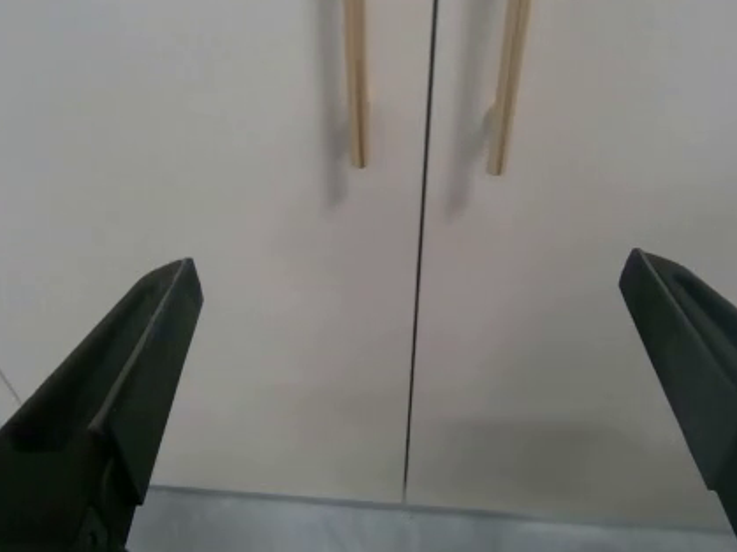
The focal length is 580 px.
Distance, pixel column 277, row 113 to pixel column 567, row 199?
(1) 0.326 m (2) 0.058 m (3) 0.184 m (4) 0.103 m
Answer:
3
For this photo, is pixel column 539, row 62 or pixel column 324, row 257 closer to the camera?
(1) pixel column 324, row 257 (2) pixel column 539, row 62
Answer:
2
Along the viewing direction, how far away is pixel column 567, row 199?
(1) 0.137 m (2) 0.085 m (3) 0.220 m (4) 0.356 m
Answer:
4
whether pixel column 366, row 241 is farther from the viewer than pixel column 435, row 4
(1) Yes (2) No
Answer:
1
Camera distance of pixel column 326, row 13?
(1) 0.292 m (2) 0.607 m
Answer:
1
